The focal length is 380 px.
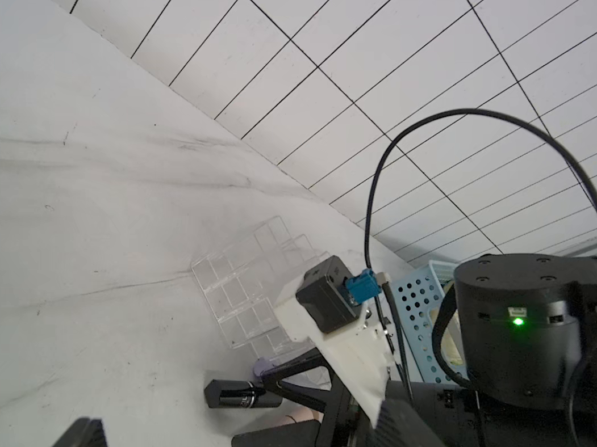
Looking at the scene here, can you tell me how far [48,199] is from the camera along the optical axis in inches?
10.24

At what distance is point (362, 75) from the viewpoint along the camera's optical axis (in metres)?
0.508

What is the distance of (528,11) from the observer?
0.487 meters

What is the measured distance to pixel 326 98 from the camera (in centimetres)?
52.2

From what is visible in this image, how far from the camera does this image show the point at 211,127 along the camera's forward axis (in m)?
0.486

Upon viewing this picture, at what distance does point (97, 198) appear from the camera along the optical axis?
29.9 centimetres

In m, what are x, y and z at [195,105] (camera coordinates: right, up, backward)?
(-0.137, 0.147, -0.489)

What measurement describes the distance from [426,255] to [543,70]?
0.379 meters

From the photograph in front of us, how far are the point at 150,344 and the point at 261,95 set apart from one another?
333mm

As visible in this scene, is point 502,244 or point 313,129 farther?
point 502,244

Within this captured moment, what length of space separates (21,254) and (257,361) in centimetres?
22.4

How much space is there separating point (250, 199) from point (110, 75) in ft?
0.706

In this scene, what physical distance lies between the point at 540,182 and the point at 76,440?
2.552 ft

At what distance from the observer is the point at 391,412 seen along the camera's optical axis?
0.095m

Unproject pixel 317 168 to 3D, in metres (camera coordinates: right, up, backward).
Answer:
(0.024, 0.081, -0.611)

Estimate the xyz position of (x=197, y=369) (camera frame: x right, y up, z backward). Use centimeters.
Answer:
(-8.6, -11.4, -31.3)

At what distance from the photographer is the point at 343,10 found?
0.442 meters

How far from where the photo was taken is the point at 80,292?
0.253 m

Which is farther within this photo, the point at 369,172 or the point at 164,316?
the point at 369,172

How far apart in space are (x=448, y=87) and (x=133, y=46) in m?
0.401

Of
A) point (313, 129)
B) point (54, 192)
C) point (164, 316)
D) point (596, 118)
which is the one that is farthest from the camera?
point (596, 118)

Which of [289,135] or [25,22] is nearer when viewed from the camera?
[25,22]

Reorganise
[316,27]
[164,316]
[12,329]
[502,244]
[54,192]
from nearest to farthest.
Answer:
[12,329] < [54,192] < [164,316] < [316,27] < [502,244]
